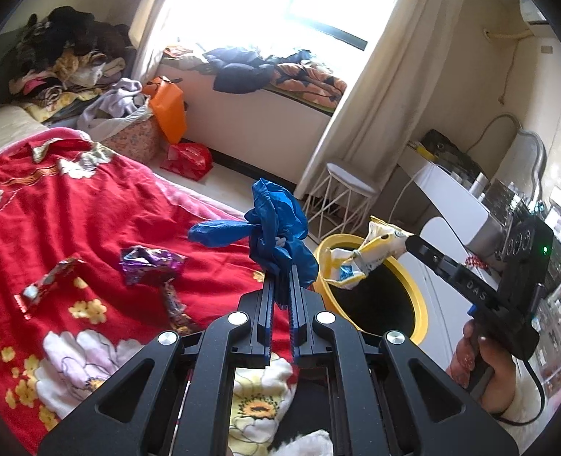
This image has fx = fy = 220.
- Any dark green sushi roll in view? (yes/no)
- No.
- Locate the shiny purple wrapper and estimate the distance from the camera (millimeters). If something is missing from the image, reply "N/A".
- (x=150, y=262), 209 millimeters
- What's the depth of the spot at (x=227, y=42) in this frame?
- Around 1314 millimeters.
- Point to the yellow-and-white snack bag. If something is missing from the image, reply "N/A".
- (x=365, y=253)
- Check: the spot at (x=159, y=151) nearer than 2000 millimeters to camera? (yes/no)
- Yes.
